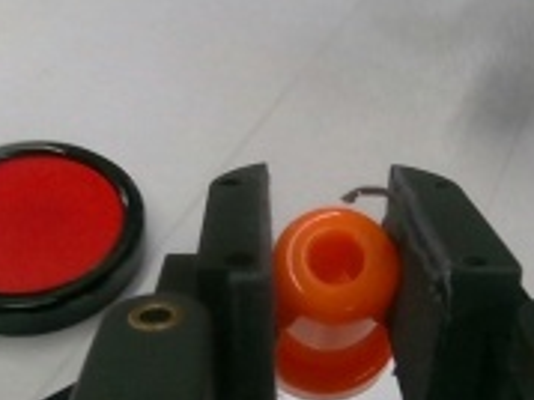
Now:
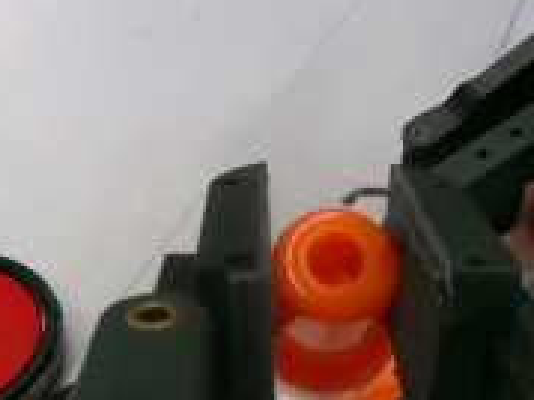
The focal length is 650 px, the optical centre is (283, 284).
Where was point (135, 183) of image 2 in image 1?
[212, 86]
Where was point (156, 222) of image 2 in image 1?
[234, 124]
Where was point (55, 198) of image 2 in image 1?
[131, 99]
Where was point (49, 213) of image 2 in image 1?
[126, 113]
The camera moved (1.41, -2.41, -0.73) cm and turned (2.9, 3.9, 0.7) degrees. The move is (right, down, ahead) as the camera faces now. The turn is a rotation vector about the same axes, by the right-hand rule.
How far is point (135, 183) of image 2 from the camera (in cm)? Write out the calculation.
Same point in image 1: (212, 86)
Lens distortion: small
Corrected for the turn = (212, 86) rotated by (-2.9, -3.9, -0.7) degrees = (166, 121)
Parallax in y = 121 - 183 = -62 px
Pixels from centre = 121 - 284 = -163 px
Depth = (focal length × move down - pixels from centre × move ahead) / parallax = (650 × (-2.41) - (-163) × (-0.73)) / (-62) = (-1566.5 - 118.99) / (-62) = -1685.49 / (-62) = 27.2 cm
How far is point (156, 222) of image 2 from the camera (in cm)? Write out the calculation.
Same point in image 1: (234, 124)
Lens distortion: small
Corrected for the turn = (234, 124) rotated by (-2.9, -3.9, -0.7) degrees = (188, 158)
Parallax in y = 158 - 222 = -64 px
Pixels from centre = 158 - 284 = -126 px
Depth = (focal length × move down - pixels from centre × move ahead) / parallax = (650 × (-2.41) - (-126) × (-0.73)) / (-64) = (-1566.5 - 91.98) / (-64) = -1658.48 / (-64) = 25.9 cm
